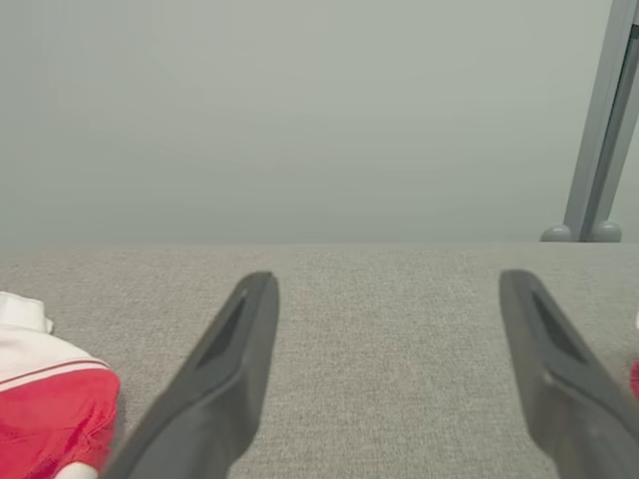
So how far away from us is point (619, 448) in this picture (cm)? about 6 cm
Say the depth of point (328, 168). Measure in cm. about 67 cm
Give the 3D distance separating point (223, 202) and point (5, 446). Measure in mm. about 493 mm
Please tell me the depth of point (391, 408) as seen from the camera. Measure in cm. about 25 cm
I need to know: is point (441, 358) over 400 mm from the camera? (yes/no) no
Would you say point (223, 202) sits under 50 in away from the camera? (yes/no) yes
